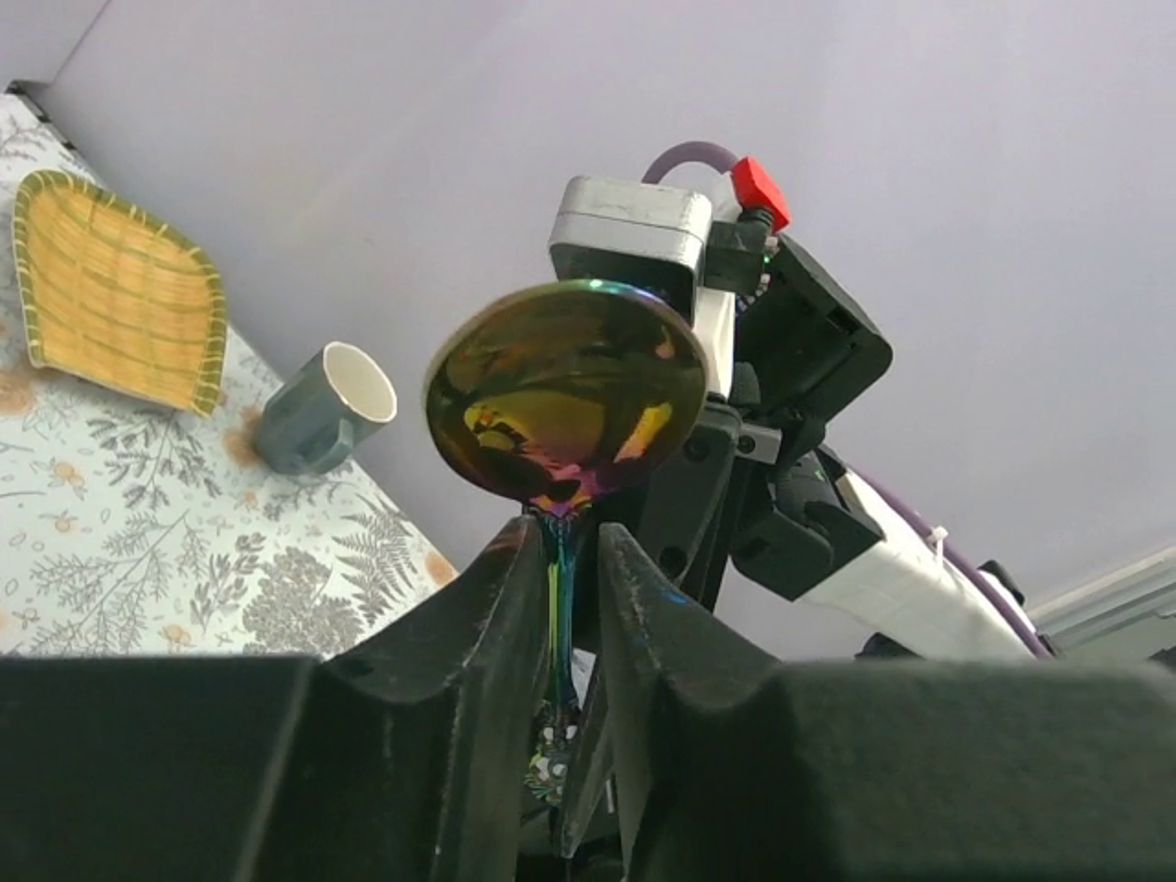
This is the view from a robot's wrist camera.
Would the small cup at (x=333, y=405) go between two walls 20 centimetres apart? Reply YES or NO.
YES
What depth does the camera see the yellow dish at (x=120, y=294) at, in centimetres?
59 centimetres
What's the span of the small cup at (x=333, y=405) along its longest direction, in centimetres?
13 centimetres
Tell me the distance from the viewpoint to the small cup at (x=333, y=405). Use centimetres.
58 centimetres
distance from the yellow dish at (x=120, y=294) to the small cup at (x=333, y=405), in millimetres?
204 millimetres
